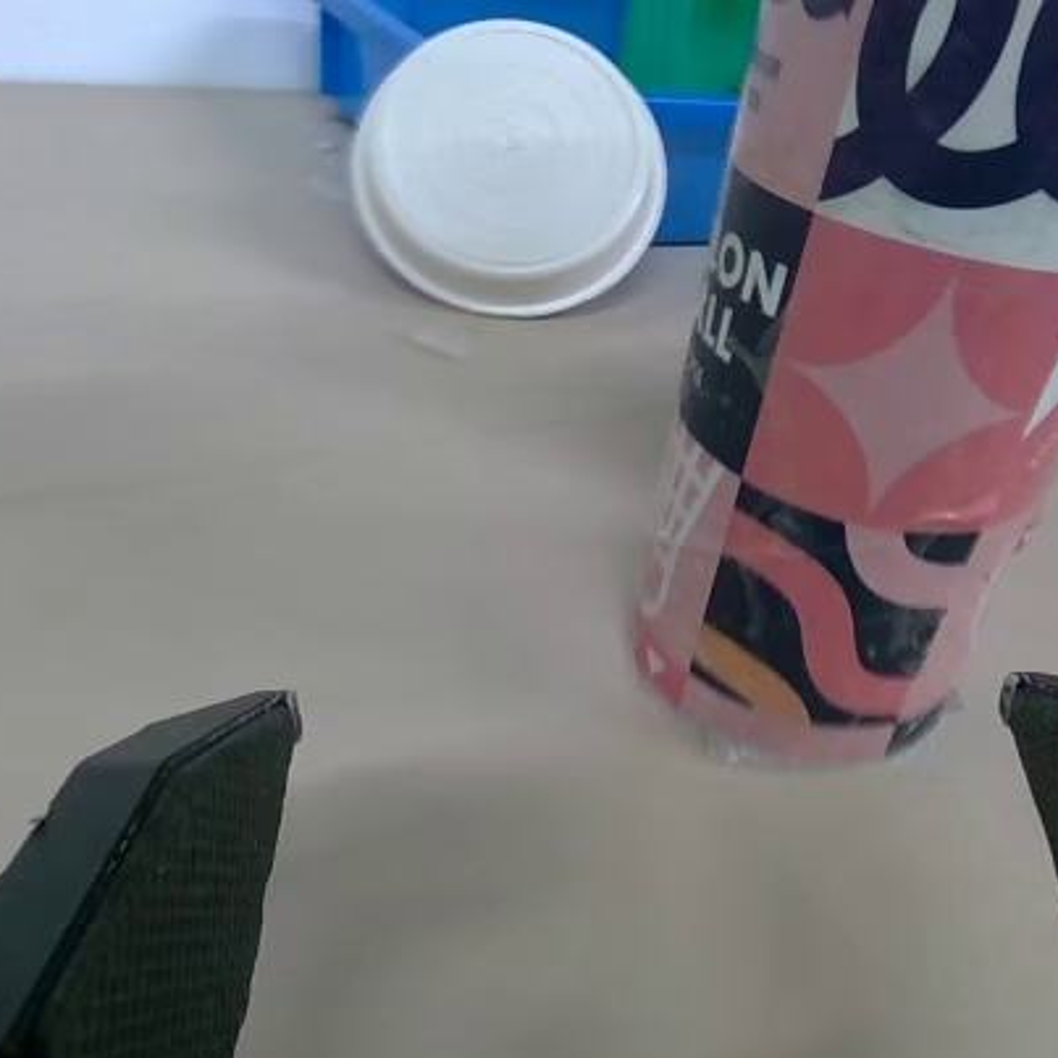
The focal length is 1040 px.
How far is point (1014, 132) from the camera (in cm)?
12.3
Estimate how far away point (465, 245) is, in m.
0.319
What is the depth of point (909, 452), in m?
0.148
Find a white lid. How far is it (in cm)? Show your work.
Position in the image: (505, 156)
Endpoints: (400, 64), (615, 279)
Apparent size = sqrt((615 - 400)^2 + (279 - 64)^2) = 304 px
True size: about 9.4 cm
Distance = focal length * true size / apparent size = 1040 * 9.4 / 304 = 32.2 cm
